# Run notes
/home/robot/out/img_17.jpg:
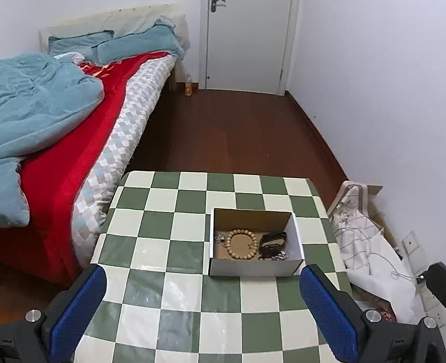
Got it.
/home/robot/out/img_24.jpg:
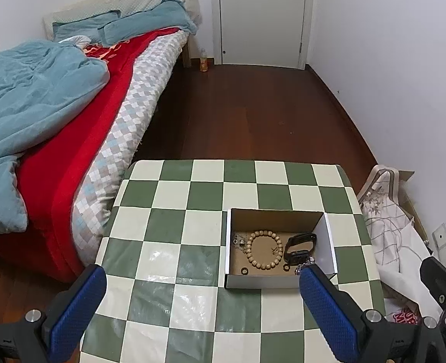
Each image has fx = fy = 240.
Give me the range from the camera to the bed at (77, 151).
550 mm
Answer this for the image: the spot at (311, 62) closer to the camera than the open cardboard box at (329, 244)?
no
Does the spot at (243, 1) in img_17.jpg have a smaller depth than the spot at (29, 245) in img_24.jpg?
no
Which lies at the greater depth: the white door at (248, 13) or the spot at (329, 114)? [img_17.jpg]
the white door at (248, 13)
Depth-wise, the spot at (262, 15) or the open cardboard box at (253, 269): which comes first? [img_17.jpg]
the open cardboard box at (253, 269)
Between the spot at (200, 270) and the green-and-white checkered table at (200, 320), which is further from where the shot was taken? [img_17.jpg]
the spot at (200, 270)
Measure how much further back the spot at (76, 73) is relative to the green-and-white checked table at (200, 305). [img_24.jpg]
329 mm
